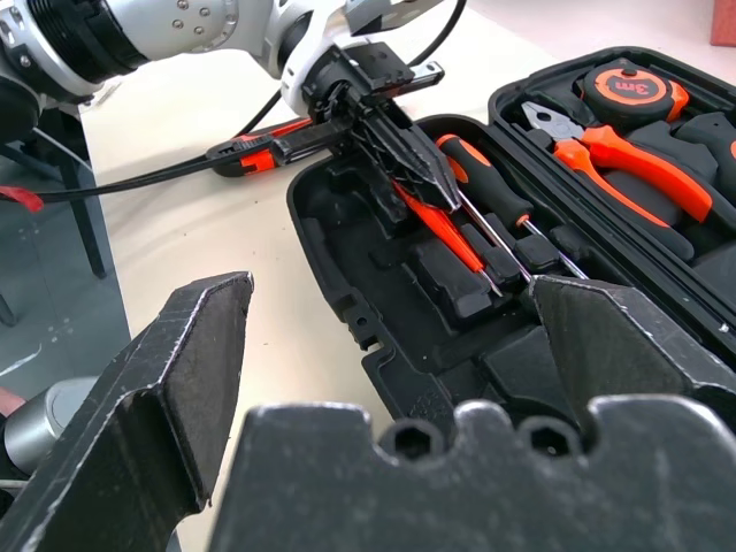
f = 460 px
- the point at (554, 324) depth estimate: 95mm
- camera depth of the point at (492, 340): 224mm
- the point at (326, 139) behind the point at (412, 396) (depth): 59mm
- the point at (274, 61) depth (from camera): 279mm
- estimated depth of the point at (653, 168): 260mm
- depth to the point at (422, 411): 194mm
